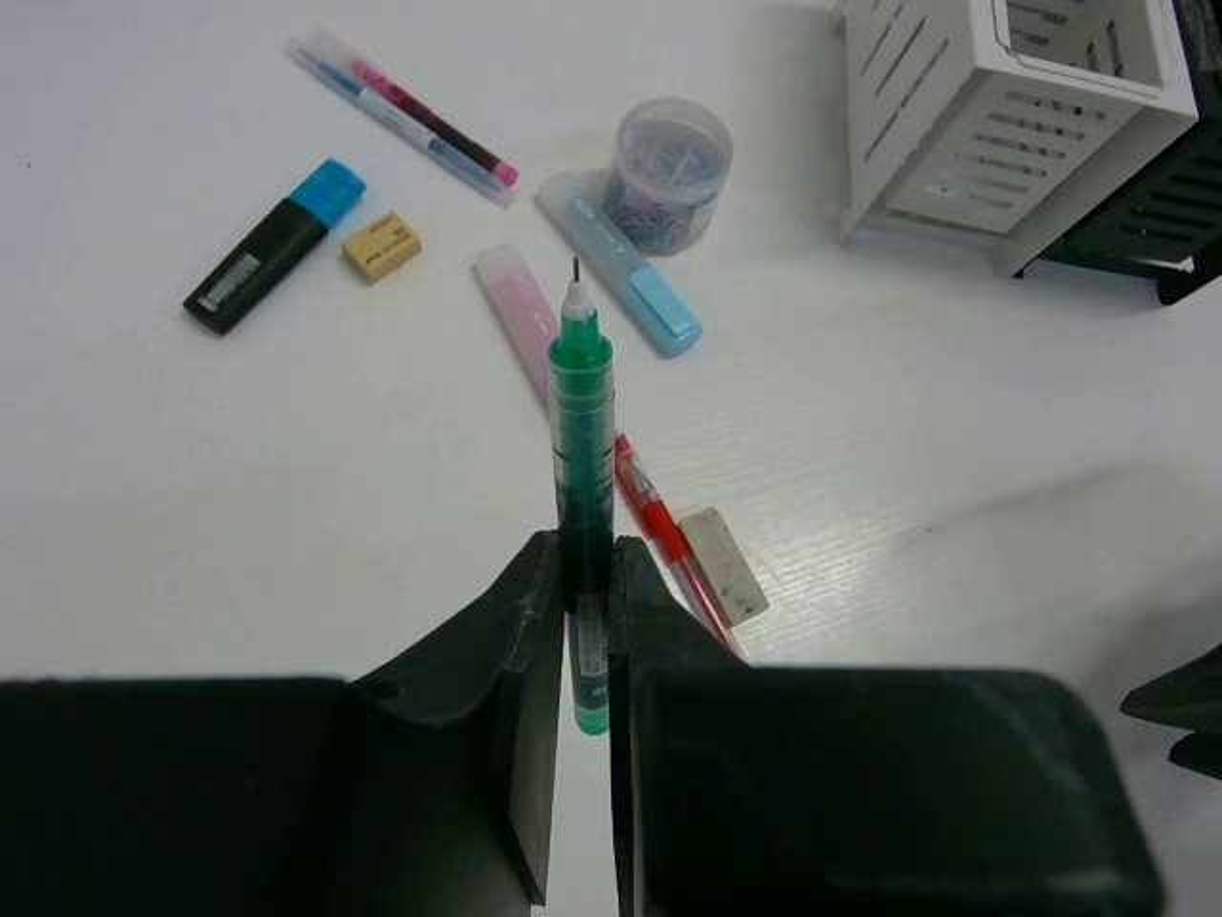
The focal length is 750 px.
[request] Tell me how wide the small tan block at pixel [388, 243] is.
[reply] About 3.3 cm
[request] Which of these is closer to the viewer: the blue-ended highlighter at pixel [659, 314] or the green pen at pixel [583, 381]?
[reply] The green pen
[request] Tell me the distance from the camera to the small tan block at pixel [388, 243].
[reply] About 36.7 cm
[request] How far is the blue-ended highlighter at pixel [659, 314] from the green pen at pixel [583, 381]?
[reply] About 27.4 cm
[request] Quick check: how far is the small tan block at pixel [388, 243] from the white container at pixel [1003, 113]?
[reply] About 29.5 cm
